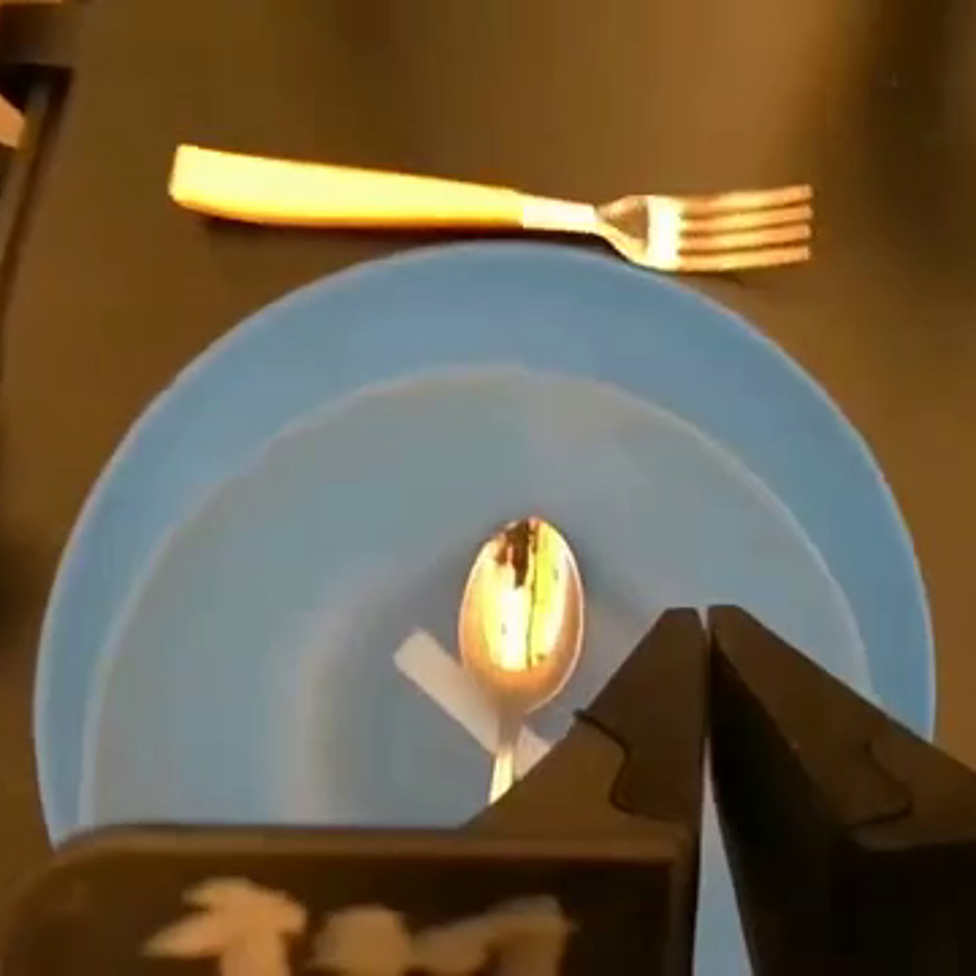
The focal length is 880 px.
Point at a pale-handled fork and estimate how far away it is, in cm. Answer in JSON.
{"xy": [727, 231], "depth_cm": 29.0}
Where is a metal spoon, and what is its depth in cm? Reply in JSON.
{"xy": [521, 605], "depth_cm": 24.3}
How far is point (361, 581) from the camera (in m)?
0.261
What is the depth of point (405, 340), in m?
0.270
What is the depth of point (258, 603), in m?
0.255
